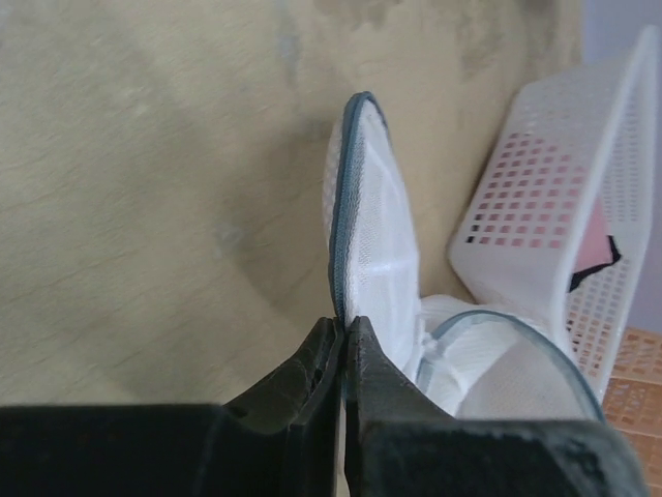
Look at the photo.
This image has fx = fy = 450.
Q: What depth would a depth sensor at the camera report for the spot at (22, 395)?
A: 0.158 m
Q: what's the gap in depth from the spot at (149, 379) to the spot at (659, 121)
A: 0.368 m
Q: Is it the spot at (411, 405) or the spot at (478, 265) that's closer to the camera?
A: The spot at (411, 405)
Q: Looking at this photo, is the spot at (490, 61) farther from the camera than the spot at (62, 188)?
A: Yes
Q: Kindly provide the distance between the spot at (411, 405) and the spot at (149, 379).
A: 0.146 m
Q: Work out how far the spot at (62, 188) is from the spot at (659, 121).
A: 0.681 m
